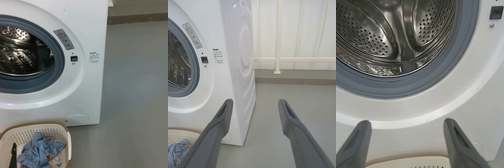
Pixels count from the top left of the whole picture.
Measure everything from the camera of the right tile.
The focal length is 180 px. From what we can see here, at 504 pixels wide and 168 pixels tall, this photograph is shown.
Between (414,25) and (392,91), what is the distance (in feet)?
1.077

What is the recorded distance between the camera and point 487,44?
35.7 cm

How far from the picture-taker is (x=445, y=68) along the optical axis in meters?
0.376

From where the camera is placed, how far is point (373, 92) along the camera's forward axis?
39.1cm

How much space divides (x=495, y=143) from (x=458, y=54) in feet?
0.998

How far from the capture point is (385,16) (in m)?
0.610

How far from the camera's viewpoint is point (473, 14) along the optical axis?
323 millimetres

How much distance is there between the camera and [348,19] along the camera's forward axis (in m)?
0.603

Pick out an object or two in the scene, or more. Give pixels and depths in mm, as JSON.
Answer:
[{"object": "drum", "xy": [383, 26], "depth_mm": 626}]

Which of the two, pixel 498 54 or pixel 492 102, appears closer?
pixel 498 54

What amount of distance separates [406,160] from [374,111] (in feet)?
0.515

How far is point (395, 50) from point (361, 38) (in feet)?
0.420

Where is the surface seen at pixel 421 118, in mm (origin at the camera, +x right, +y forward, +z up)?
(5, 436, -83)

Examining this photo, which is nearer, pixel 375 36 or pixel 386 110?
pixel 386 110

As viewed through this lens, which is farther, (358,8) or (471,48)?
(358,8)

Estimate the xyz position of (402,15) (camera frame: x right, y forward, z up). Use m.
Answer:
(-0.057, 0.612, 0.224)

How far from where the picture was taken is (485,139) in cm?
50.1

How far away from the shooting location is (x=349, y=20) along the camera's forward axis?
1.980ft
